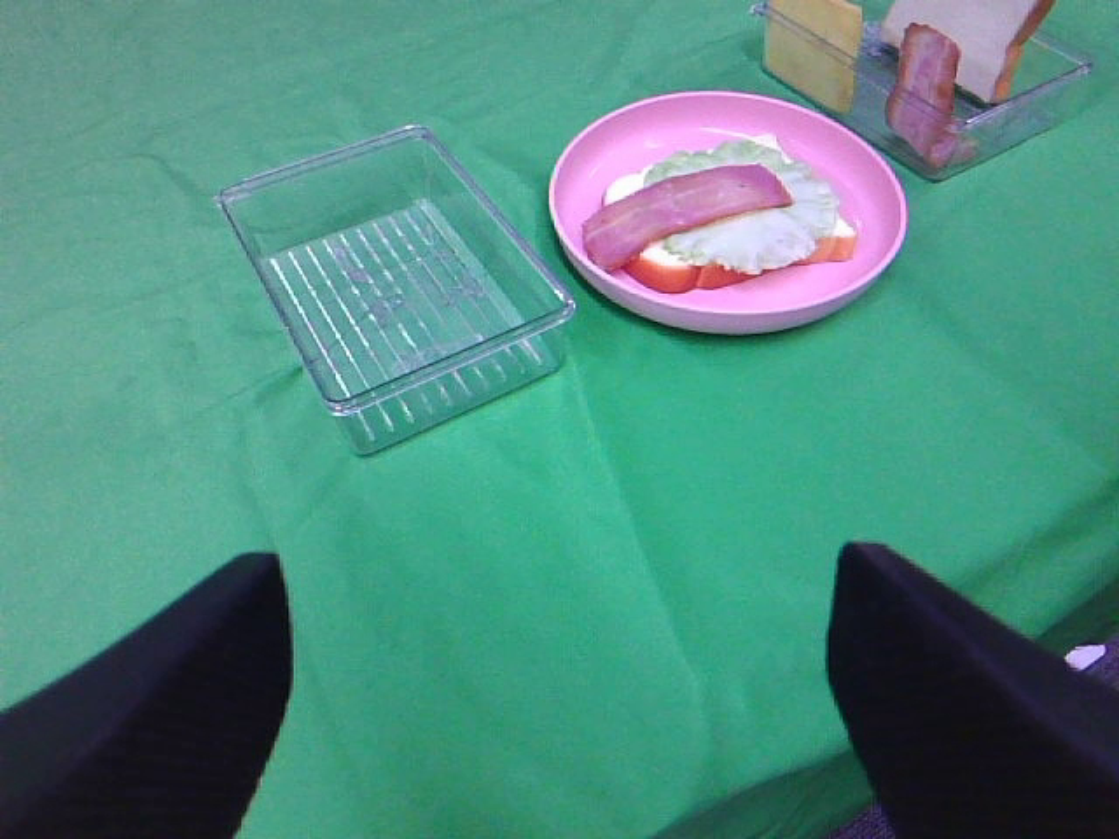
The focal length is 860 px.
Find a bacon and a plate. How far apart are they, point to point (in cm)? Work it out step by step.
Bacon: pixel (693, 200), depth ~ 51.0 cm
Plate: pixel (639, 135), depth ~ 58.2 cm
Difference in the image plane ~ 6.4 cm
Depth difference = 58.2 - 51.0 = 7.2 cm
Total distance = sqrt(difference in the image plane**2 + depth difference**2) = sqrt(6.4**2 + 7.2**2) = 9.6 cm
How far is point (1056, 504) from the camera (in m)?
0.42
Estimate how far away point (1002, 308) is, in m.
0.50
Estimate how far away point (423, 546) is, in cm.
40.3
